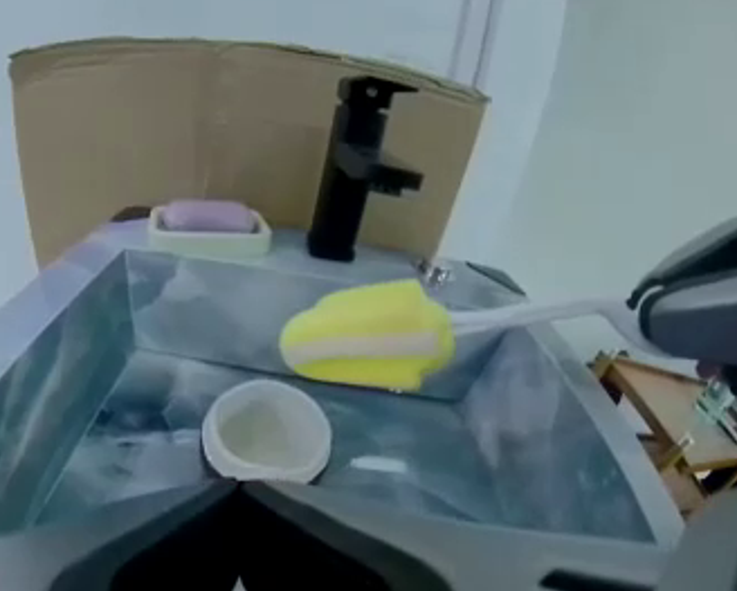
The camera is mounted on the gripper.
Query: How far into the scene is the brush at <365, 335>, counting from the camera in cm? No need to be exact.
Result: Approximately 18 centimetres.
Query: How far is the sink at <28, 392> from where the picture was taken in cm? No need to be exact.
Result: Estimated at 13 centimetres.
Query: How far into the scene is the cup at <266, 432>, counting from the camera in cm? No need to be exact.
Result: It's about 27 centimetres away.
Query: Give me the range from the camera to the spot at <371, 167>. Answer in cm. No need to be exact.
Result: Depth: 21 centimetres.
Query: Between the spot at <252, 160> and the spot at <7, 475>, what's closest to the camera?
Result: The spot at <7, 475> is closest.
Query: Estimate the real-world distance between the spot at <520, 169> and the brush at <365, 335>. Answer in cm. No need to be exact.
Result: The distance is about 40 centimetres.
